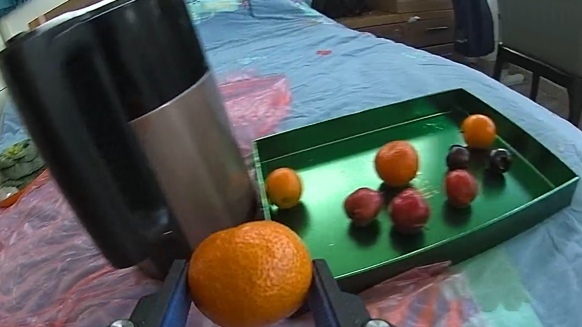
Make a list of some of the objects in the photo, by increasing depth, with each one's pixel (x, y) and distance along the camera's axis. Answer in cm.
- dark purple grape: [500, 160]; 24.0 cm
- dark purple grape: [458, 157]; 26.3 cm
- green tray: [333, 158]; 35.5 cm

